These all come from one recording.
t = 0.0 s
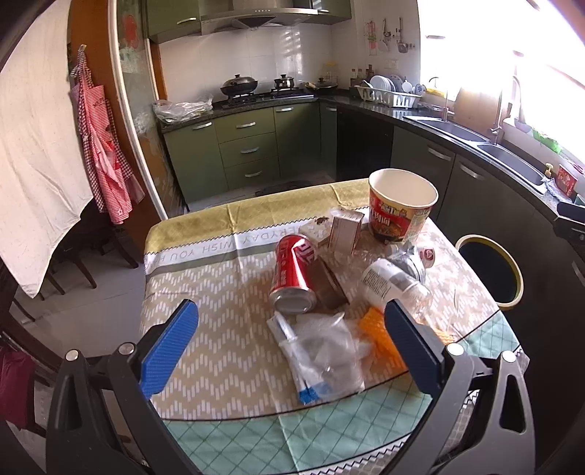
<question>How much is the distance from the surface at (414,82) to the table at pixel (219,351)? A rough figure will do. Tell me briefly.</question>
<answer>Estimated: 189 cm.</answer>
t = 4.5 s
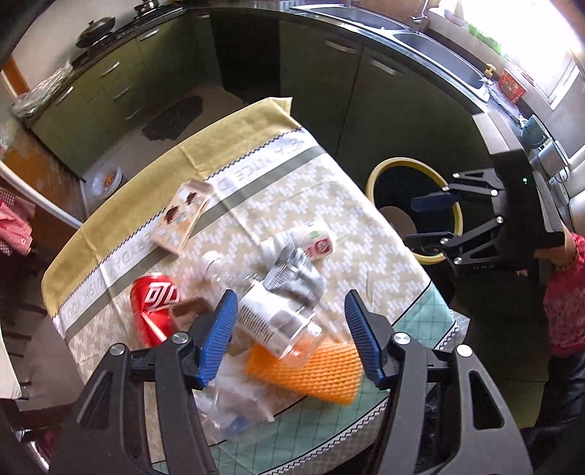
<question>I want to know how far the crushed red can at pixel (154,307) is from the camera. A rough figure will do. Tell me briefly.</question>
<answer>Roughly 22 cm from the viewpoint.</answer>
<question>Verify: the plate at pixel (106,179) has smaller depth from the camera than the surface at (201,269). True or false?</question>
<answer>False</answer>
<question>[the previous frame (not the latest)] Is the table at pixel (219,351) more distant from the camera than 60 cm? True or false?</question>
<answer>False</answer>
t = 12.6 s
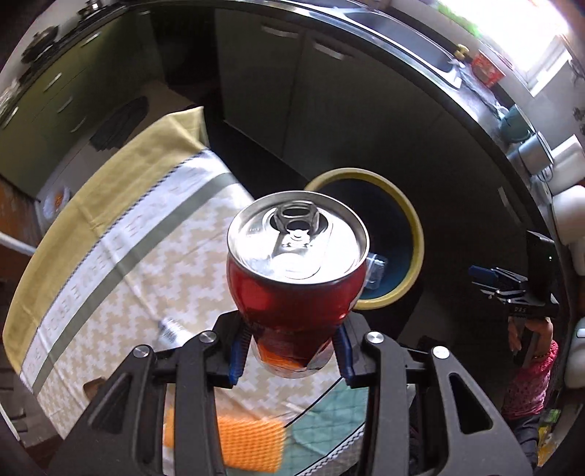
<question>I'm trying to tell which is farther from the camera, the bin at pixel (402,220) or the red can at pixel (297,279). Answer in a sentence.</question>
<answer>The bin is further away.</answer>
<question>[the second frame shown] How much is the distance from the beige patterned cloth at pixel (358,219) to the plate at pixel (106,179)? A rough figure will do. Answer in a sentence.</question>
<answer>I get 146 cm.</answer>
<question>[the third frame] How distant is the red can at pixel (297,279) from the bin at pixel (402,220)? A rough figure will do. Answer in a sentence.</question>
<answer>It comes to 37 cm.</answer>
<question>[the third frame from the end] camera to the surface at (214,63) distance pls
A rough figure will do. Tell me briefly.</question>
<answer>153 cm from the camera.</answer>
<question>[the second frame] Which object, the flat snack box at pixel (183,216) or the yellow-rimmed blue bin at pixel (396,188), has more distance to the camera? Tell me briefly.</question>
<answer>the yellow-rimmed blue bin</answer>
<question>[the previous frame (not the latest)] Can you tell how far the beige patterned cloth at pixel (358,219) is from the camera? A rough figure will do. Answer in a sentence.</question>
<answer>It's roughly 32 cm from the lens.</answer>
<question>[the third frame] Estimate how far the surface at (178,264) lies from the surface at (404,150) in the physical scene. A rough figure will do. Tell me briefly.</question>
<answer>About 61 cm, straight-line.</answer>
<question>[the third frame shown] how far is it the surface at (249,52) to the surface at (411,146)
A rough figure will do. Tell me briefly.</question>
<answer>Looks like 62 cm.</answer>
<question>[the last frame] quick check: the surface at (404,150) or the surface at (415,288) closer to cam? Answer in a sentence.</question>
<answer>It looks like the surface at (404,150) is nearer.</answer>
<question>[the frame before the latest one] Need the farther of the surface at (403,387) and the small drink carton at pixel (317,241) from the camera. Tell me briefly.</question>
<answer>The small drink carton at pixel (317,241), by depth.</answer>
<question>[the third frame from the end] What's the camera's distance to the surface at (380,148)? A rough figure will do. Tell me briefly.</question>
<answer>Approximately 115 cm.</answer>
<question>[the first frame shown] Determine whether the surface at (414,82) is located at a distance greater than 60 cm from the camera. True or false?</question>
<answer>True</answer>
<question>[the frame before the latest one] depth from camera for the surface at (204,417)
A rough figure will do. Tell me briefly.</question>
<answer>Looks like 21 cm.</answer>
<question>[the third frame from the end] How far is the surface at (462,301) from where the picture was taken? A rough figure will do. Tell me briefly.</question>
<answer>29 cm from the camera.</answer>
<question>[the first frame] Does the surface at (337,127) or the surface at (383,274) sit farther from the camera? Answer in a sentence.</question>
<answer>The farther one is the surface at (337,127).</answer>
